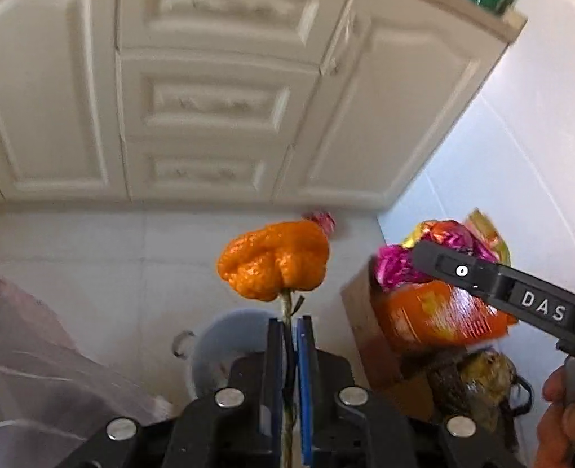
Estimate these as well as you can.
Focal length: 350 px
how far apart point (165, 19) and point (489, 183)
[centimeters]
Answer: I'd say 78.7 centimeters.
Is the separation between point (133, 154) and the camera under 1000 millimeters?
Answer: yes
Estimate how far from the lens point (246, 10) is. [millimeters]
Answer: I'd estimate 525 millimeters.
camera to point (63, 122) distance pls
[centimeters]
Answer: 63.4 centimeters or so.
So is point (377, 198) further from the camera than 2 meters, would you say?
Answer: no
